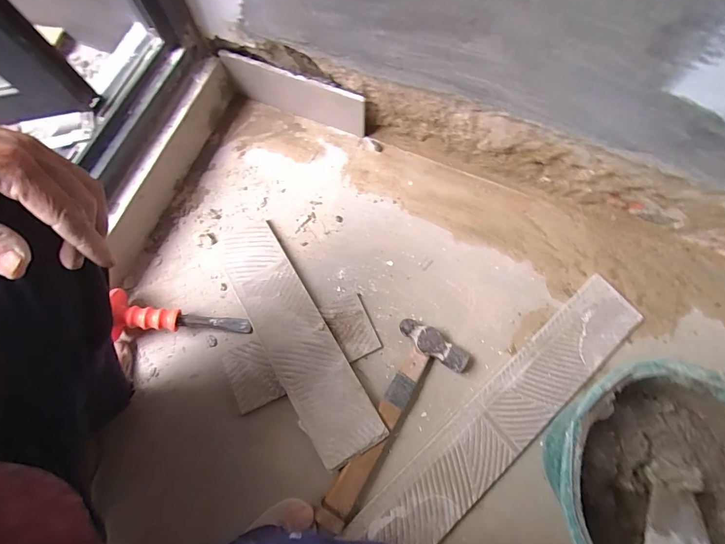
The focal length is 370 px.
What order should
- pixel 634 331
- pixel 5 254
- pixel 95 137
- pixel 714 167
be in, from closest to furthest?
pixel 5 254, pixel 714 167, pixel 95 137, pixel 634 331

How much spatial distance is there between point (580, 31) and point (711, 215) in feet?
1.32

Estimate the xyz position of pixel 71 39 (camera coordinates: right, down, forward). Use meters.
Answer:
(-0.561, -0.449, 0.732)

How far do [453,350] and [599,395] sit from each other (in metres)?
0.20

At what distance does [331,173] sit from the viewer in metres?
0.67

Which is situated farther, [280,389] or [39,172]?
[280,389]

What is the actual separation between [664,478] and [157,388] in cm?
64.7

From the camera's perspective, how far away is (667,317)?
0.60 m

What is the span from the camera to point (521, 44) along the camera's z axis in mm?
411

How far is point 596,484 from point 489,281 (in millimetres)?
301

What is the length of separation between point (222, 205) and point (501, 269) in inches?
19.01

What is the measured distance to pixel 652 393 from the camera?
1.539 ft

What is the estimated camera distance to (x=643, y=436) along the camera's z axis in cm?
45.5

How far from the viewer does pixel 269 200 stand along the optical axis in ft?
2.13

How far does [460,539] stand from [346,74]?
695 millimetres

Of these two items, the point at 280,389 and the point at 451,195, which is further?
the point at 451,195

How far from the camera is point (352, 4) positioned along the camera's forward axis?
0.43 m

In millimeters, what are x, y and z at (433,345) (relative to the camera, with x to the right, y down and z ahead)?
(107, 109, 556)

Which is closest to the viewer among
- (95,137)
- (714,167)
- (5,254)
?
(5,254)

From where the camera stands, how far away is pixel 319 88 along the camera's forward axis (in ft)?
1.98

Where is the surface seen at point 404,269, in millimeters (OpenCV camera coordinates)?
(71, -5, 625)

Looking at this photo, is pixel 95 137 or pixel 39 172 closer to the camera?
pixel 39 172

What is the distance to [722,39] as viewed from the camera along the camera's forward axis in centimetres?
32.5
